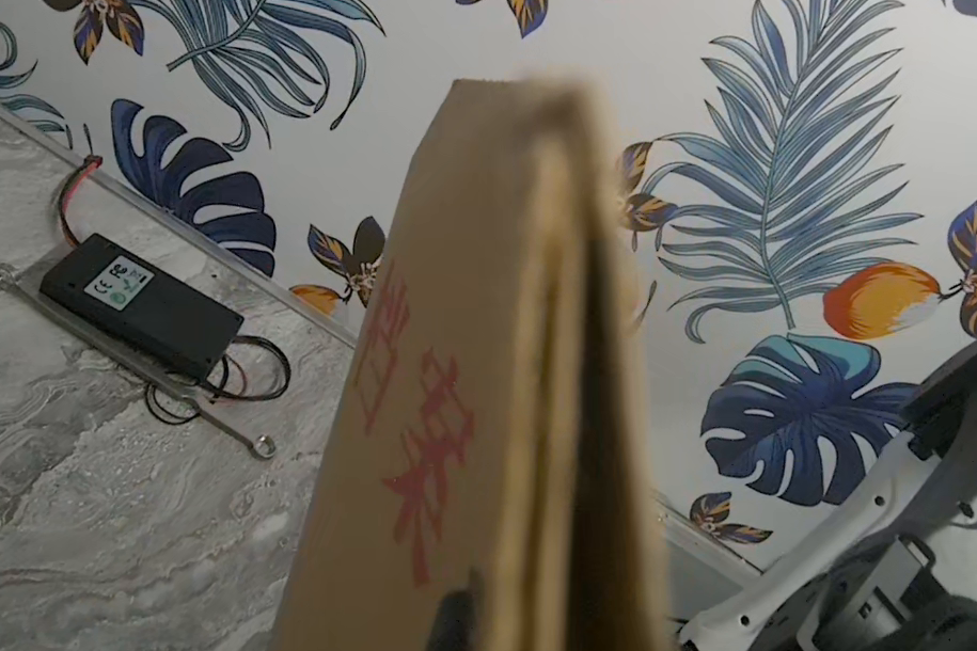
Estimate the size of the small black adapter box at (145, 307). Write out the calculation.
Physical span ≈ 14.1 cm
Endpoints: (61, 259), (225, 353)
Span in the image = √((225 - 61)² + (353 - 259)²) = 189 px
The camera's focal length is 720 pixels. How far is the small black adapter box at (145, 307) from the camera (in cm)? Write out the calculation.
Depth = focal length · physical span / span in the image = 720 · 14.1 / 189 = 53.7 cm
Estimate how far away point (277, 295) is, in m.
0.738
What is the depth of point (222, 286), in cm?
67.0
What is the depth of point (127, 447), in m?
0.507
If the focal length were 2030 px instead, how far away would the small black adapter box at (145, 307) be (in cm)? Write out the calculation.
Depth = focal length · physical span / span in the image = 2030 · 14.1 / 189 = 151.4 cm
